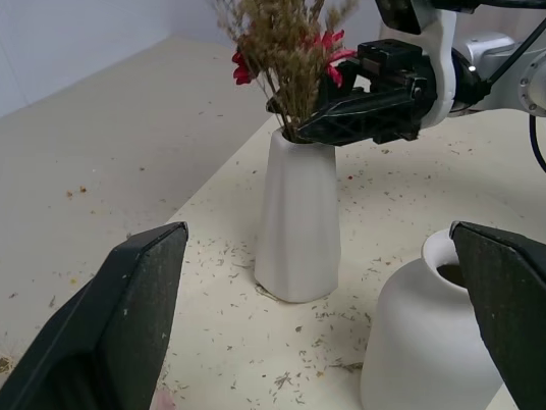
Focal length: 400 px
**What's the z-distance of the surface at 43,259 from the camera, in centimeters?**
38.3 cm

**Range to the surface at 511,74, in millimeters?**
284 mm

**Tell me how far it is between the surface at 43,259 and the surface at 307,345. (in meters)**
0.263 m

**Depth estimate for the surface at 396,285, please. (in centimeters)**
21.6 cm

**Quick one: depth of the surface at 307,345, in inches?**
12.0 in

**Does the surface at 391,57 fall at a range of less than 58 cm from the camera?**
yes

